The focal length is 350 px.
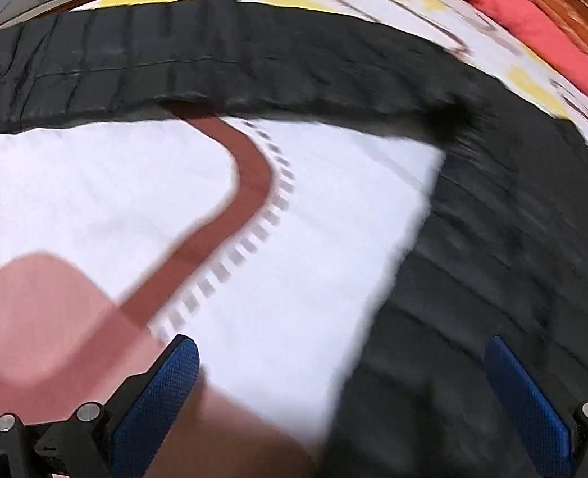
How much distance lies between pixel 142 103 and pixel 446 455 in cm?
25.2

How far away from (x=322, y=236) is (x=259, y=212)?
36mm

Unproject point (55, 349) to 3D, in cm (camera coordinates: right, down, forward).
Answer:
(-10.4, 4.6, 11.7)

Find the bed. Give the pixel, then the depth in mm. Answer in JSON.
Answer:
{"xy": [320, 227], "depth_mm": 189}

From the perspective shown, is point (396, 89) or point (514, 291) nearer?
point (514, 291)

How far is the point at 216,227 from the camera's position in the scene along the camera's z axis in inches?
6.74

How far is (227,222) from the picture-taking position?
0.17 meters

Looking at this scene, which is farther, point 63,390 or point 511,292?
point 511,292

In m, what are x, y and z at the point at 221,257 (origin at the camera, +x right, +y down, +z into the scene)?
(-0.035, 0.009, 0.164)

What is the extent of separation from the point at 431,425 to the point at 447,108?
0.23 m

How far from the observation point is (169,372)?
91 mm

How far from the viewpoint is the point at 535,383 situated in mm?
68

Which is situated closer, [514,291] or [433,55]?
[514,291]

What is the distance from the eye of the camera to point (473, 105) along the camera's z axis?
0.24m

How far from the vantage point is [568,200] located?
25.6 cm

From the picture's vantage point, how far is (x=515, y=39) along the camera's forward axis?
81.3 cm

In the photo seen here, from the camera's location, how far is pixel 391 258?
192 millimetres

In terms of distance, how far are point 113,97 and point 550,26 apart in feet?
4.48
